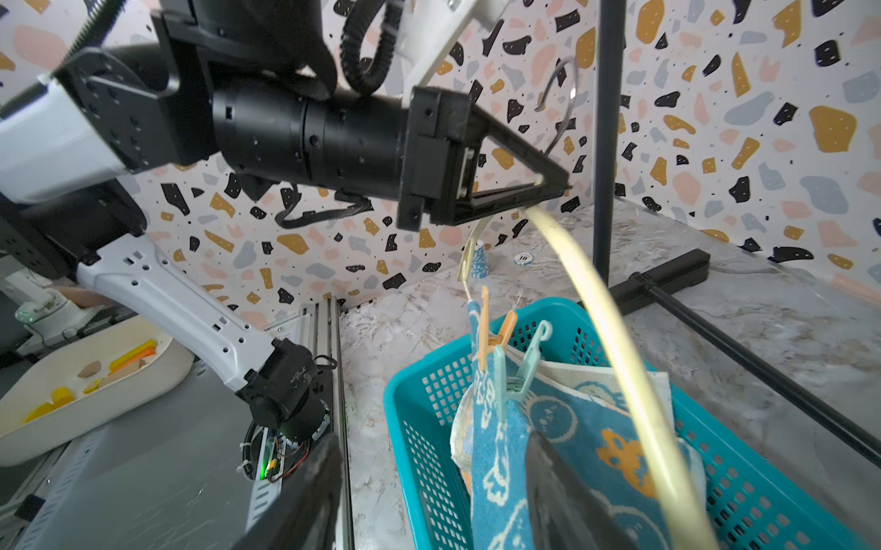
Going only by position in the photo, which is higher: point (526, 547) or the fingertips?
In the photo, the fingertips appear higher than point (526, 547).

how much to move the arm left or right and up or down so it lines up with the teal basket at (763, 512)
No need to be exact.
I'd say 24 centimeters to the right and 16 centimeters down.

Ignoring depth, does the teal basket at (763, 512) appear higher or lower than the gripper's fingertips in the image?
The teal basket at (763, 512) is lower in the image.

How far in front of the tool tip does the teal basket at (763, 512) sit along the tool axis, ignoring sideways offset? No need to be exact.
Roughly 7 centimeters.

